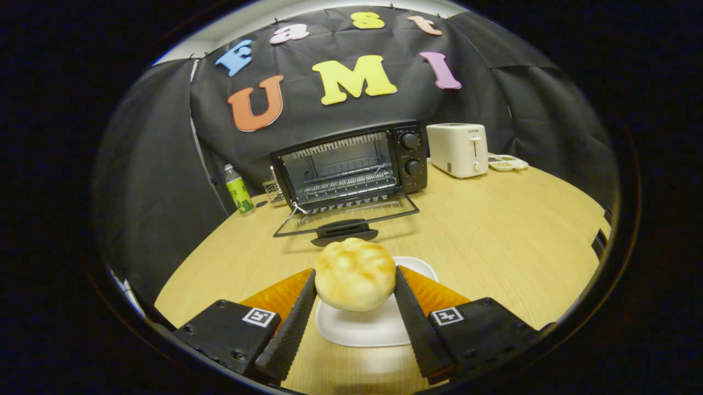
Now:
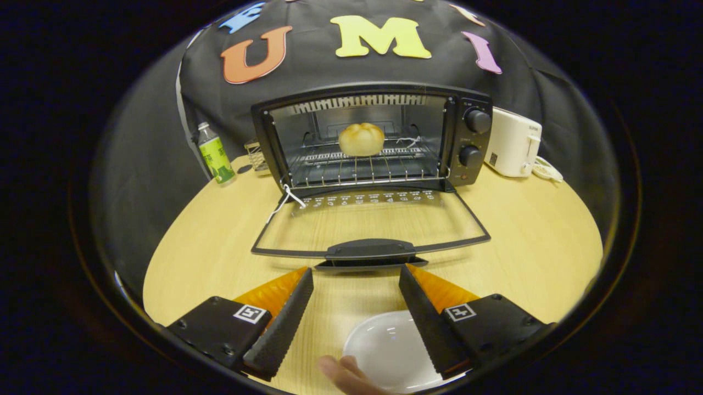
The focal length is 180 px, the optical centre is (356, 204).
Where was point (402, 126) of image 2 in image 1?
[376, 158]
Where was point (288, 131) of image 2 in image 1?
[294, 171]
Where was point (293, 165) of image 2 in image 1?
[299, 195]
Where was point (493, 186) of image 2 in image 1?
[451, 188]
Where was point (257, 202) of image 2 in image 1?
[272, 224]
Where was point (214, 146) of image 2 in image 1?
[238, 183]
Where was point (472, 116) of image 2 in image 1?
[403, 138]
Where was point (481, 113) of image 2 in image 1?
[409, 135]
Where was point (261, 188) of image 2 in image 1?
[275, 214]
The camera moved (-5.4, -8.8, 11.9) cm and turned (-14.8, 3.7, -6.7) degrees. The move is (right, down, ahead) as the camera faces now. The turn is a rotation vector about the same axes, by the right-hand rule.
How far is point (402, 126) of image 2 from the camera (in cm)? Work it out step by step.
In image 1: (376, 158)
Lens distortion: too large to triangulate
Estimated depth ≈ 39.3 cm
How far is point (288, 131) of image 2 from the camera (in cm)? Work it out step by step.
In image 1: (294, 171)
Lens distortion: too large to triangulate
Estimated depth ≈ 24.7 cm
